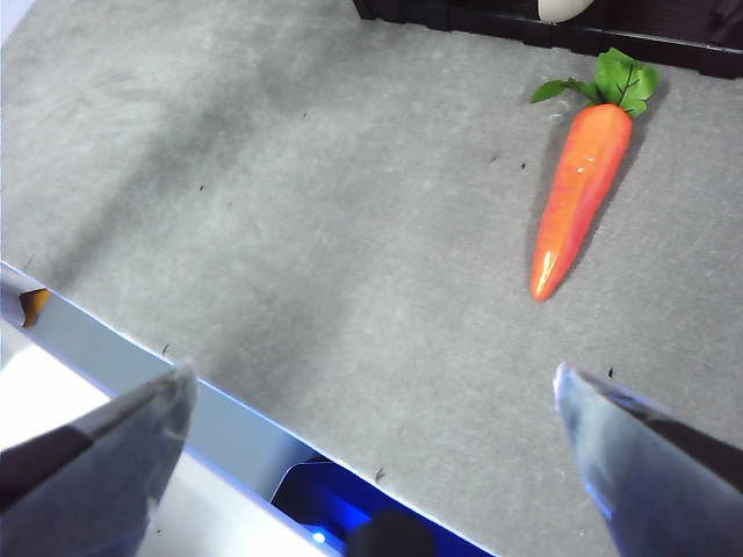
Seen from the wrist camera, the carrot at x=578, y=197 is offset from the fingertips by 13.1 cm right.
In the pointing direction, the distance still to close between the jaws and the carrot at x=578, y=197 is 22.5 cm.
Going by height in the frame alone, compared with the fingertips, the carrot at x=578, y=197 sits higher.
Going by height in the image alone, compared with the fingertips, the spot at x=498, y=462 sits lower.
